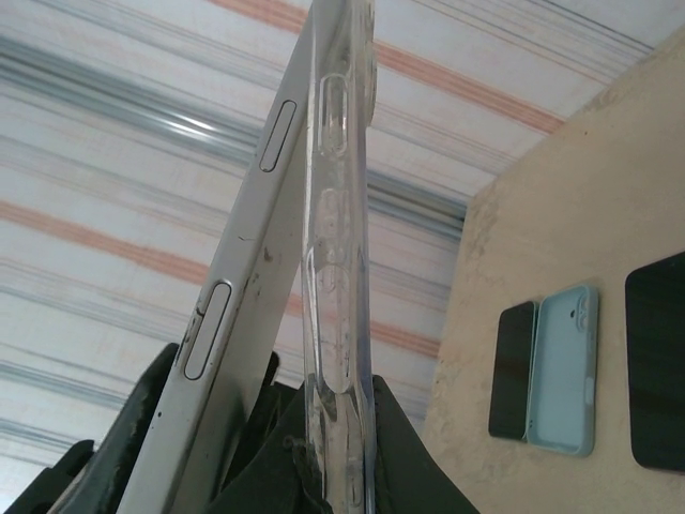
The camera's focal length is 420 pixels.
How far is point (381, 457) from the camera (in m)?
0.073
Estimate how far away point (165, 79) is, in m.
0.696
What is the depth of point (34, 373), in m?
0.631
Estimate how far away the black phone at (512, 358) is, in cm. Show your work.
Physical size ≈ 14.5 cm
Edge pixels: (505, 438), (518, 305)
Size in the image = sqrt((518 - 505)^2 + (438 - 305)^2) = 134 px
Distance from the camera = focal length * physical size / size in the image = 420 * 14.5 / 134 = 45.4 cm
